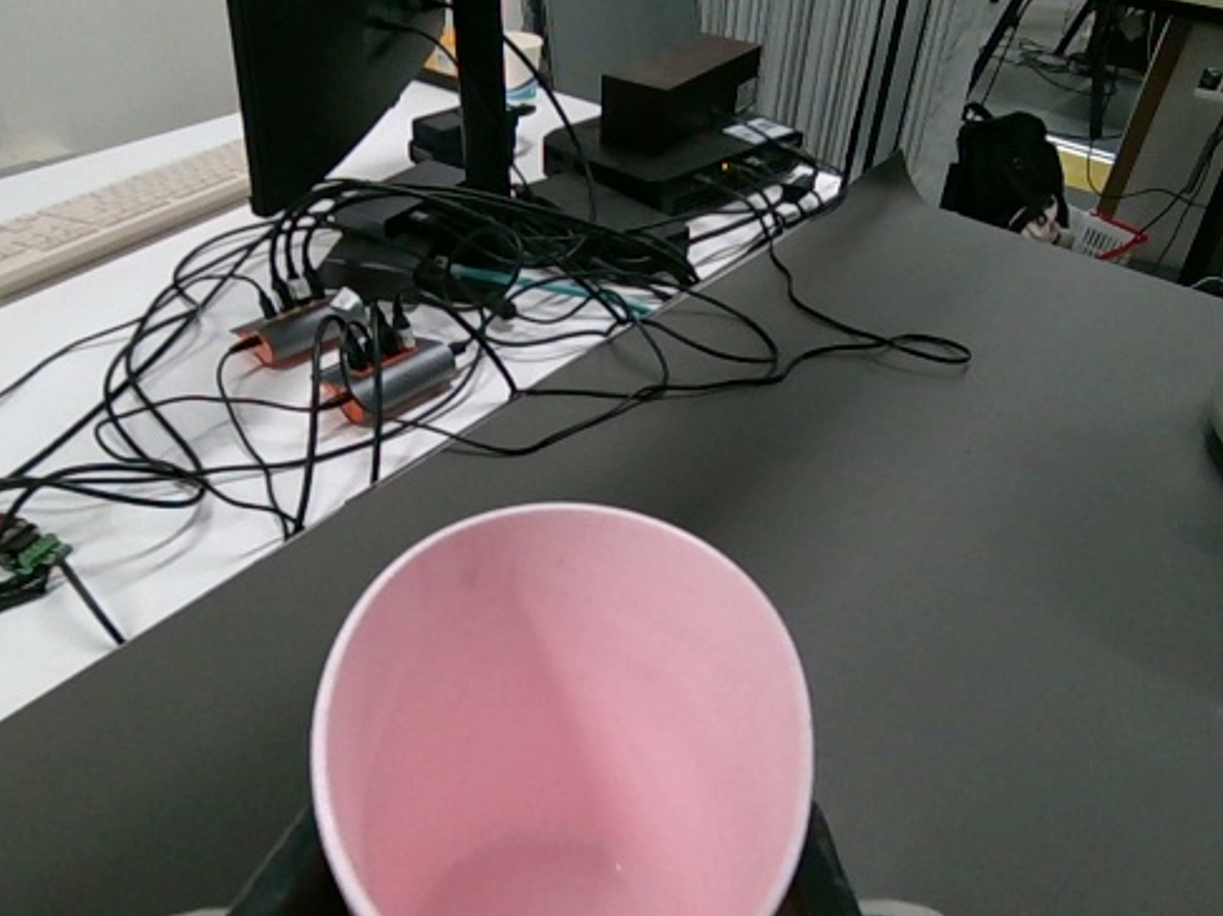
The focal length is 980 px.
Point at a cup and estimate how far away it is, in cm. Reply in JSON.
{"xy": [559, 786], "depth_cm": 19.2}
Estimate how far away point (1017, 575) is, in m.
0.64
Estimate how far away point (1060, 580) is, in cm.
64.1
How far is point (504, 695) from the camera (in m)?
0.17
